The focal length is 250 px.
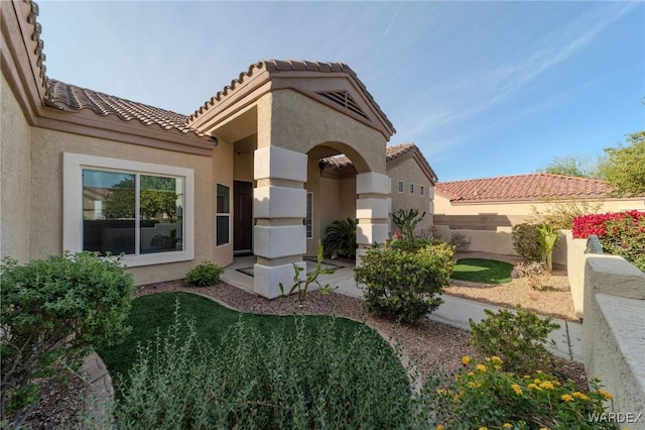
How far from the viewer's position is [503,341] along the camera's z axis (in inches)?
134

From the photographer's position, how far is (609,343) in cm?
215

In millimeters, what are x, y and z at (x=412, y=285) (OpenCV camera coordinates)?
(1756, 1364, 4926)

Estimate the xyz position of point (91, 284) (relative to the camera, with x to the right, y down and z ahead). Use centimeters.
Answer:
(-259, 77, 284)

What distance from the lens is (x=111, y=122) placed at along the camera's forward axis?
6492mm

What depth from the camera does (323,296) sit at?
685cm

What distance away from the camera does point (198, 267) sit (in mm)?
7359

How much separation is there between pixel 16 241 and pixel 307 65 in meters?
7.36

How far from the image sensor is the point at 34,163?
18.3ft

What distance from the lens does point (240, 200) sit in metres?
11.7

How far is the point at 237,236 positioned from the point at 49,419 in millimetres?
9469

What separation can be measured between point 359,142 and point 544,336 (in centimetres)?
730

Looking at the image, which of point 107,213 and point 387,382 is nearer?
point 387,382

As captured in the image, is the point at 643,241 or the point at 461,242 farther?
the point at 461,242

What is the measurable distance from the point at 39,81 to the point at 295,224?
5.88 metres

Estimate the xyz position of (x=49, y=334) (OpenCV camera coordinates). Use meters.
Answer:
(-2.81, 1.23, 2.61)

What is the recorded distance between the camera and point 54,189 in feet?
19.0

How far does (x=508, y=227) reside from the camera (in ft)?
50.6

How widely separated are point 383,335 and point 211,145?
7.55 meters

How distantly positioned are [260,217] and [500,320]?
207 inches

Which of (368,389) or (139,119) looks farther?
(139,119)

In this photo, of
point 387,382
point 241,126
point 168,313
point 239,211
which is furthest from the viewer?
point 239,211

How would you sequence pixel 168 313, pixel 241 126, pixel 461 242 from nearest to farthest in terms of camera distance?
1. pixel 168 313
2. pixel 241 126
3. pixel 461 242
